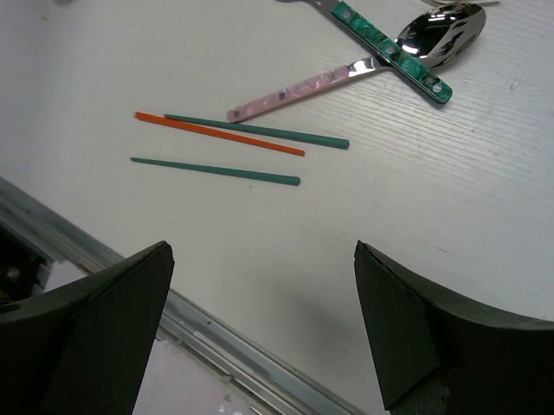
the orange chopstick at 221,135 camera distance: 0.32 meters.
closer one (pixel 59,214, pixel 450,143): Pixel 450,143.
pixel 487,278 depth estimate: 0.25 meters.
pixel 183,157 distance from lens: 0.34 meters.
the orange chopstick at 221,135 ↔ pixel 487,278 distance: 0.25 meters.
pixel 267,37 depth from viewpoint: 0.30 meters.
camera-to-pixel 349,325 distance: 0.29 meters.
